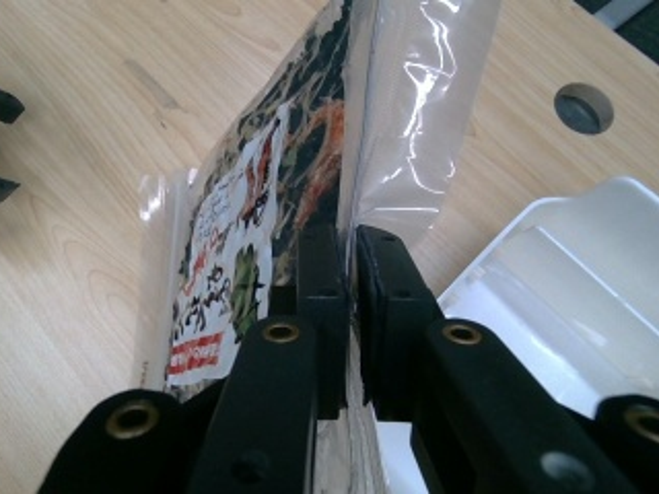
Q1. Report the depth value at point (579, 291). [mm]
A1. Close to 296 millimeters.

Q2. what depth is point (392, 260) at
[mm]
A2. It's 90 millimeters away.

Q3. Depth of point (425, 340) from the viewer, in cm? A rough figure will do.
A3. I'd say 7 centimeters.

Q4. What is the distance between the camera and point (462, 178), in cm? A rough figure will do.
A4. Maybe 35 centimeters.

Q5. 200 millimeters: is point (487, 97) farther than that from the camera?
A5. yes

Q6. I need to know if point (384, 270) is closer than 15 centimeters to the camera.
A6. yes

